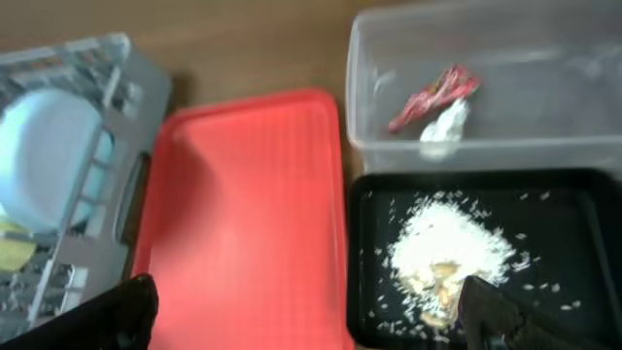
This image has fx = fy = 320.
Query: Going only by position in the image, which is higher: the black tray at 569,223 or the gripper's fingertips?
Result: The black tray at 569,223.
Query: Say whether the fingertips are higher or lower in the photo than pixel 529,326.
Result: Higher.
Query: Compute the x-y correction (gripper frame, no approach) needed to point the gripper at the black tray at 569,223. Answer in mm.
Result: Right: 281 millimeters / down: 117 millimeters.
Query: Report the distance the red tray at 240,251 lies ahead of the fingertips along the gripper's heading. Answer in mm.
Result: 266 millimeters.
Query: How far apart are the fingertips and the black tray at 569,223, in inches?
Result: 14.7 inches.
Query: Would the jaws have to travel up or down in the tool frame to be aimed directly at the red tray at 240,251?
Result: Down.
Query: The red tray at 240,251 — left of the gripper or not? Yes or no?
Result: Yes.
